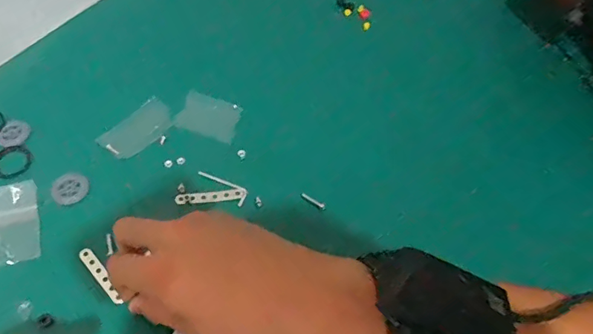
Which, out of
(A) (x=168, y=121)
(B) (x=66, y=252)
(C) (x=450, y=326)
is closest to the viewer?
(C) (x=450, y=326)

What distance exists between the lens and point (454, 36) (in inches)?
26.57

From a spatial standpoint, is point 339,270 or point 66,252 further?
point 66,252

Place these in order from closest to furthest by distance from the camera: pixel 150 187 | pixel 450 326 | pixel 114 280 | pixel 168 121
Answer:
pixel 450 326
pixel 114 280
pixel 150 187
pixel 168 121

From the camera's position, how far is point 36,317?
1.070 ft

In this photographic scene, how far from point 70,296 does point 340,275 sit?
0.209m

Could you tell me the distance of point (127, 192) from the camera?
40.4cm

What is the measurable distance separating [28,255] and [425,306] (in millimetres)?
295

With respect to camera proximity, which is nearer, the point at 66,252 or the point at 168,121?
the point at 66,252

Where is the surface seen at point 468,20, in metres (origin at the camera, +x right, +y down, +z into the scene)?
(0.203, -0.178, 0.649)

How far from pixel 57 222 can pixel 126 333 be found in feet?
0.388

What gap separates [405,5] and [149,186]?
0.468 metres

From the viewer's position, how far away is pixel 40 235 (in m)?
0.364

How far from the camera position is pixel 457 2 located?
2.166 ft

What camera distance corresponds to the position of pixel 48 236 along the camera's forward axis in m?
0.365

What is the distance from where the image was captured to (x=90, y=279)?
35.4cm

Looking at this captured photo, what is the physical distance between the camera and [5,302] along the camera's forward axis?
0.328 metres

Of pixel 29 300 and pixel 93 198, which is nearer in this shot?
pixel 29 300

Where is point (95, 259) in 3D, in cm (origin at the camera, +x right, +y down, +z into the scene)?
(-16.4, 7.5, 36.4)

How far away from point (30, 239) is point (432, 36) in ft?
1.825

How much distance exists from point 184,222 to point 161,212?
0.103m

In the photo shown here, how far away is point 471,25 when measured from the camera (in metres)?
0.654

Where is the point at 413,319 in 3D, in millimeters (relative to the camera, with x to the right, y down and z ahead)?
(63, 86, 279)
